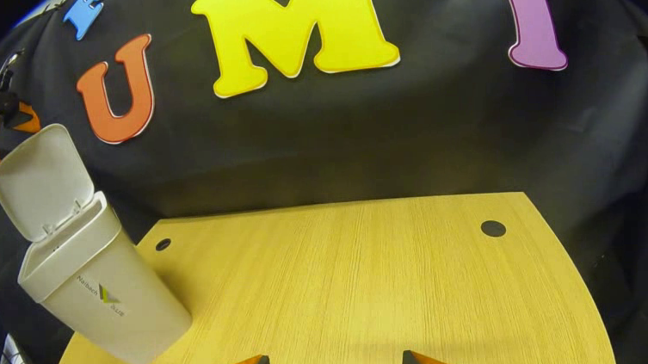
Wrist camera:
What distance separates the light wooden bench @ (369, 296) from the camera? 403 millimetres
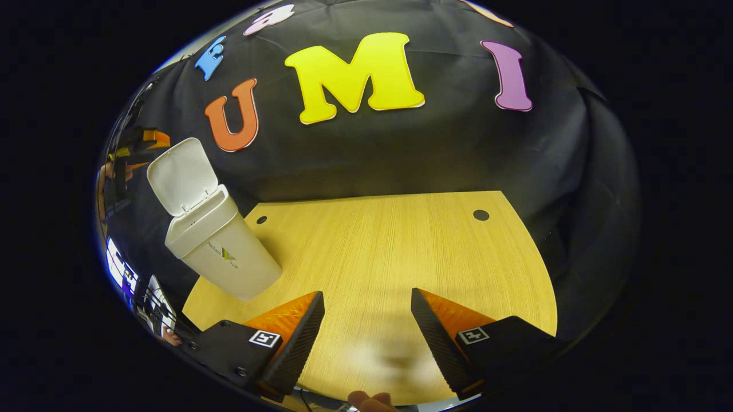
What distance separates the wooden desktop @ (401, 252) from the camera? 462 millimetres
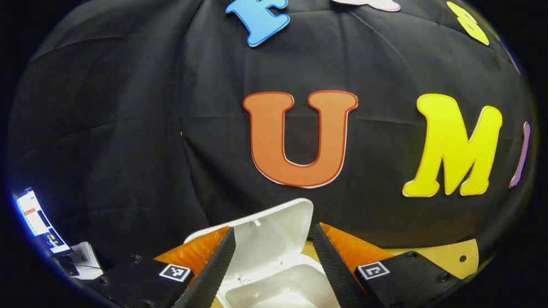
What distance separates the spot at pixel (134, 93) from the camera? 446 millimetres
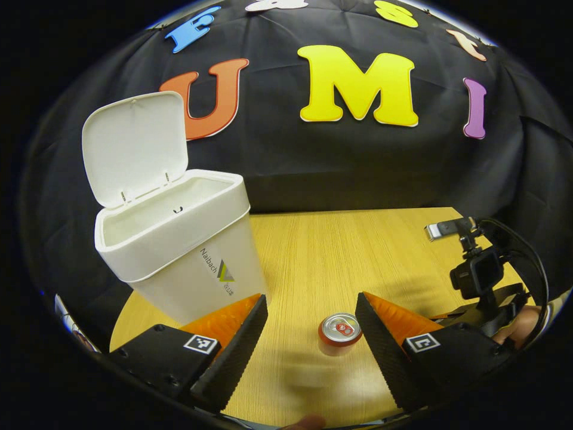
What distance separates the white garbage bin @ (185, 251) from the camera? 167 millimetres
